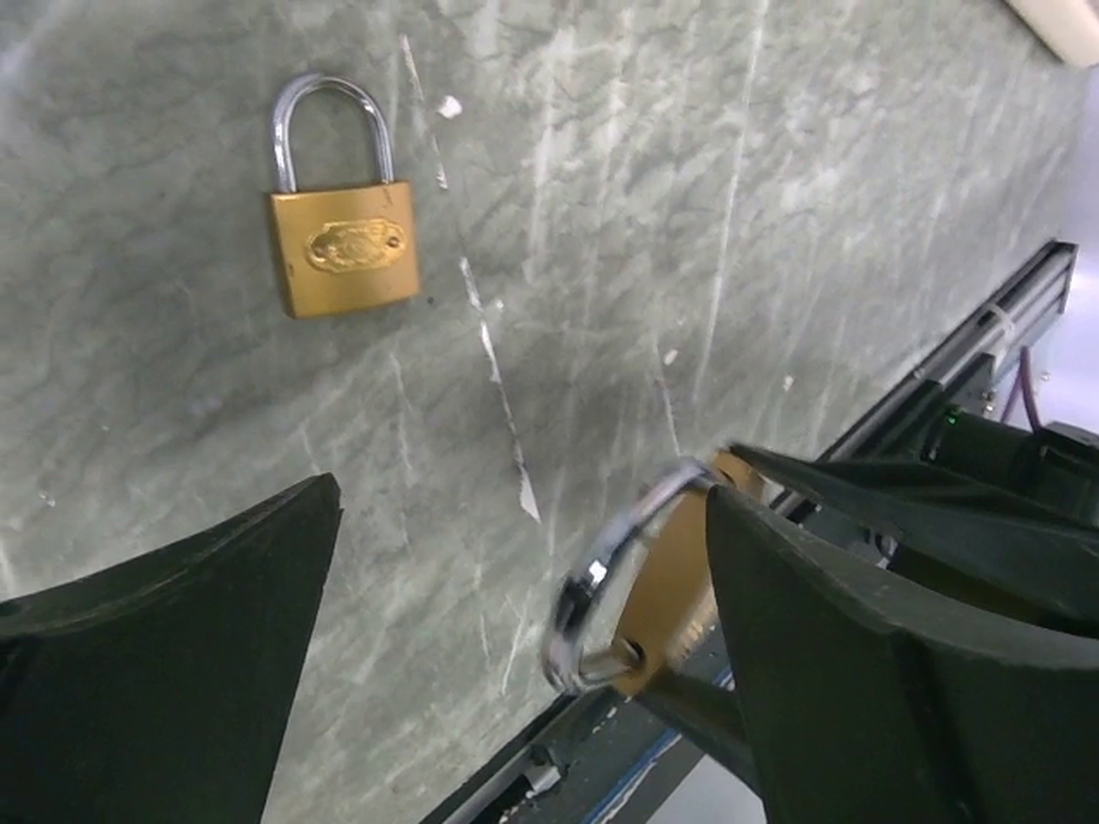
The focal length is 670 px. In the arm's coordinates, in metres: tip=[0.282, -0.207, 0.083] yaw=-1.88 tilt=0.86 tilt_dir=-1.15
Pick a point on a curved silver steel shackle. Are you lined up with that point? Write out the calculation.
Curved silver steel shackle: at (306, 84)
Where the gripper would land, going straight down: (520, 496)
Gap right in the image: about -0.011 m
Gap up in the image: about 0.088 m
Image right, in the arm's axes = (cos(yaw), sin(yaw)) = (cos(-1.88), sin(-1.88)) = (-0.304, -0.953)
Image up, in the arm's axes = (-sin(yaw), cos(yaw)) = (0.953, -0.304)
Move = gap right * image right + gap up * image up = -0.011 * (-0.304, -0.953) + 0.088 * (0.953, -0.304) = (0.087, -0.016) m
Goal = tip + move = (0.282, -0.207) + (0.087, -0.016) = (0.369, -0.223) m
Length of the move = sqrt(0.087^2 + (-0.016)^2) = 0.088 m
Lined up (within 0.02 m)? 0.088 >= 0.02, so no
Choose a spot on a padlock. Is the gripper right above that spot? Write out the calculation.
Padlock: at (346, 239)
Where the gripper would land, going straight down: (520, 496)
Gap right in the image: about -0.009 m
Gap up in the image: about 0.051 m
Image right, in the arm's axes = (cos(yaw), sin(yaw)) = (cos(-1.88), sin(-1.88)) = (-0.304, -0.953)
Image up, in the arm's axes = (-sin(yaw), cos(yaw)) = (0.953, -0.304)
Move = gap right * image right + gap up * image up = -0.009 * (-0.304, -0.953) + 0.051 * (0.953, -0.304) = (0.051, -0.007) m
Goal = tip + move = (0.282, -0.207) + (0.051, -0.007) = (0.333, -0.214) m
Length of the move = sqrt(0.051^2 + (-0.007)^2) = 0.051 m
Lined up (within 0.02 m)? 0.051 >= 0.02, so no
